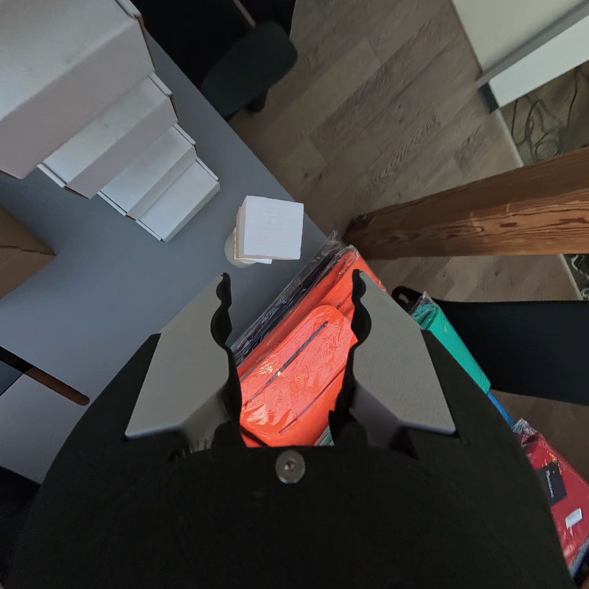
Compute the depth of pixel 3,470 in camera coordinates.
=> about 45.3 centimeters
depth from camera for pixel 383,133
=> about 139.9 centimeters
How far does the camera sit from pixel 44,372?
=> about 46.8 centimeters
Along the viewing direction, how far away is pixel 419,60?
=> about 141.1 centimeters
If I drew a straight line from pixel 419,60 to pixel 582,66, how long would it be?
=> about 153.7 centimeters
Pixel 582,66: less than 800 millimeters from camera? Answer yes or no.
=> no
